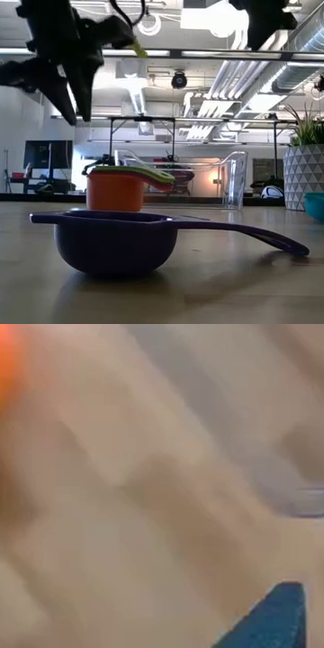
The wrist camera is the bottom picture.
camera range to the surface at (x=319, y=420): 40 centimetres
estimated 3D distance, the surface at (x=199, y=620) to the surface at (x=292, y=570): 7 centimetres
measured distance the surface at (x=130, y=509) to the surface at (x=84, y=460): 4 centimetres
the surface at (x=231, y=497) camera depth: 41 centimetres
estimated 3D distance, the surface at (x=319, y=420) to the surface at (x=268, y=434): 3 centimetres
